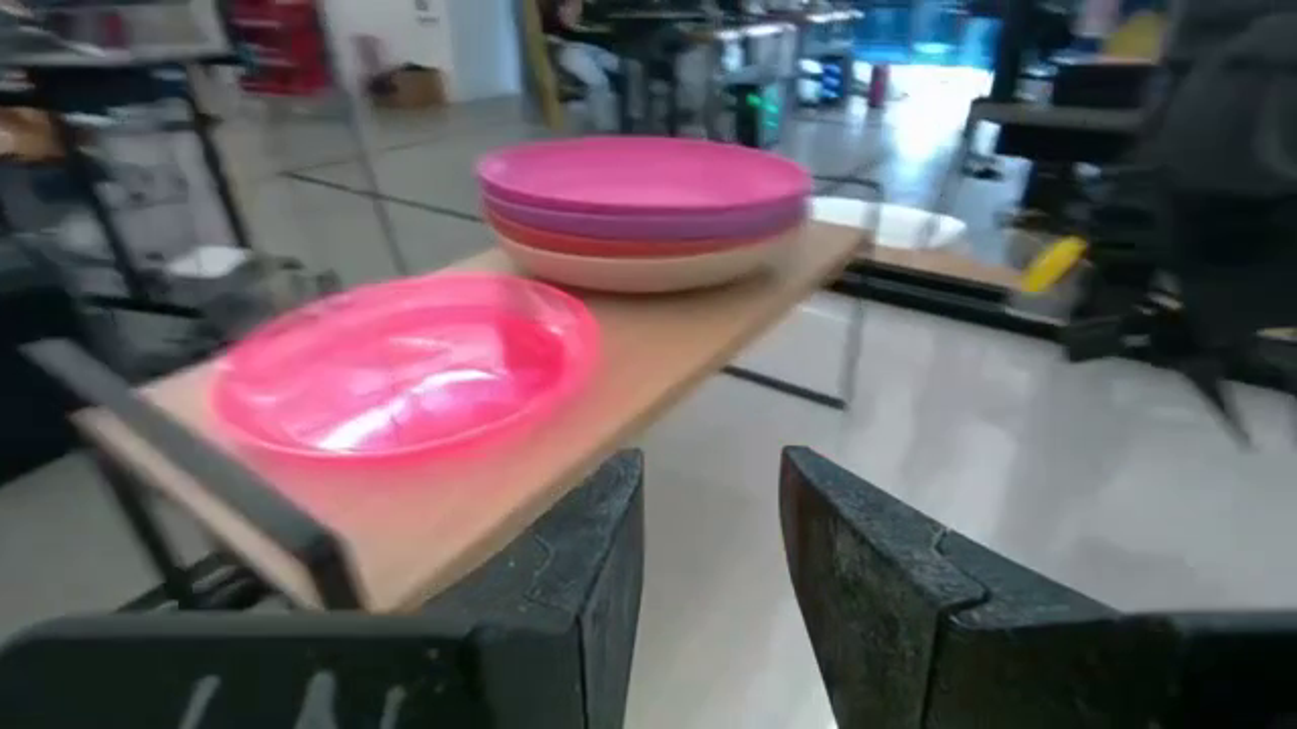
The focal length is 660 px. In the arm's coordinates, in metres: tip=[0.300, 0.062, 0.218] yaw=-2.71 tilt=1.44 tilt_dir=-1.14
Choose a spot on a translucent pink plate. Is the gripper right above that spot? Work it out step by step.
Translucent pink plate: at (420, 363)
Spot straight below the gripper: below the image
Gap right in the image ≈ -0.119 m
Gap up in the image ≈ 0.187 m
Image right, in the arm's axes = (cos(yaw), sin(yaw)) = (cos(-2.71), sin(-2.71)) = (-0.908, -0.418)
Image up, in the arm's axes = (-sin(yaw), cos(yaw)) = (0.418, -0.908)
Move = gap right · image right + gap up · image up = -0.119 · (-0.908, -0.418) + 0.187 · (0.418, -0.908) = (0.186, -0.120) m
New position = tip + move = (0.300, 0.062) + (0.186, -0.120) = (0.486, -0.058) m
Length of the move = √(0.186² + (-0.120)²) = 0.221 m
Lined up (within 0.02 m)? 0.221 ≥ 0.02, so no
